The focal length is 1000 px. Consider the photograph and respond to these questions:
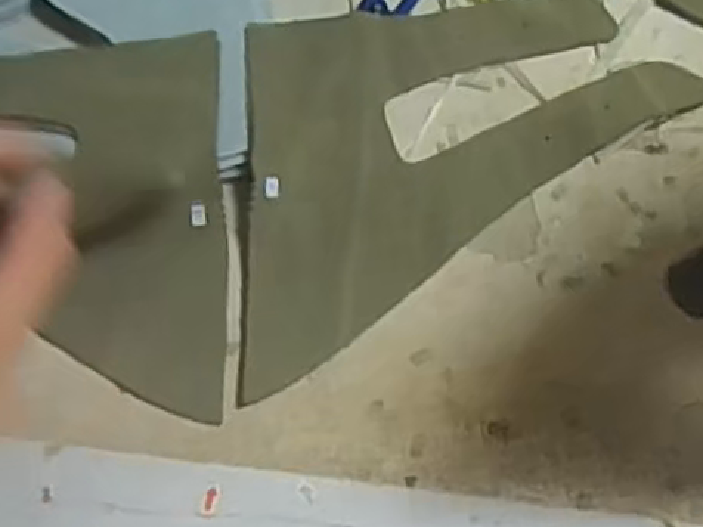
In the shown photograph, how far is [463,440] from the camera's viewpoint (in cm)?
35.3

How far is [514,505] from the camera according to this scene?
34.2 centimetres

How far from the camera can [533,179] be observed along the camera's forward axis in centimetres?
38.7

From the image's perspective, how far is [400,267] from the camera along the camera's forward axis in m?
0.383

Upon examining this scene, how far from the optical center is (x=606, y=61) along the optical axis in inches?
15.95

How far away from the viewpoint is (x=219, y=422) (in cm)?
37.2

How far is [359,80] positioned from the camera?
0.412 meters

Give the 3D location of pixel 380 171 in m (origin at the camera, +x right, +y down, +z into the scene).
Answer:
(0.012, -0.037, 0.398)

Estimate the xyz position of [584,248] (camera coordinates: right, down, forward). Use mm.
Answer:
(89, -6, 373)

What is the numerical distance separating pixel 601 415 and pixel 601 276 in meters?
0.052

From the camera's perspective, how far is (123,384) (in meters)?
0.382

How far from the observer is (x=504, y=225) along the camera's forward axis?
38.2 cm

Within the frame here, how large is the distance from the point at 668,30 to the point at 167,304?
0.233m

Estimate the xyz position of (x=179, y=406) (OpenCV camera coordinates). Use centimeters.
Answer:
(-6.0, 5.0, 37.6)

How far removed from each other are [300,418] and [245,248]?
71 millimetres

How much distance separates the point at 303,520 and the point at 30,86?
20.9 centimetres
